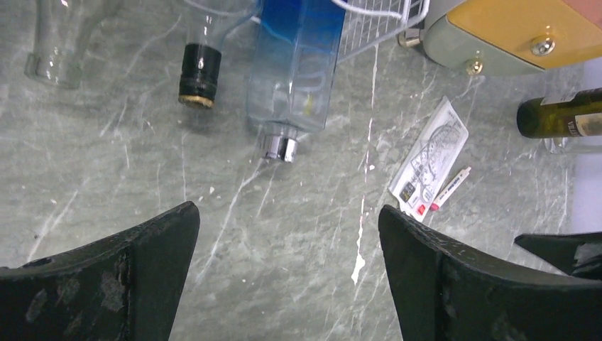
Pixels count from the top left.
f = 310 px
> Suppose something hits the blue bottle seen at (294, 71) on the side next to the ruler packet seen at (429, 160). Does the blue bottle seen at (294, 71) move right or left in the image?
left
> Sweeping the gripper from the image's left edge toward its right edge, which object does it meet first, the blue bottle seen at (294, 71) or the ruler packet seen at (429, 160)?
the blue bottle
> Consider two claims. First: the ruler packet seen at (429, 160) is farther from the lens than the blue bottle seen at (294, 71). Second: the blue bottle seen at (294, 71) is farther from the lens than the ruler packet seen at (429, 160). Which one is correct, the first claim or the second claim?
the first claim
> Which of the blue bottle seen at (294, 71) or the ruler packet seen at (429, 160) could a straight wire from the camera reach only using the longer length?
the ruler packet
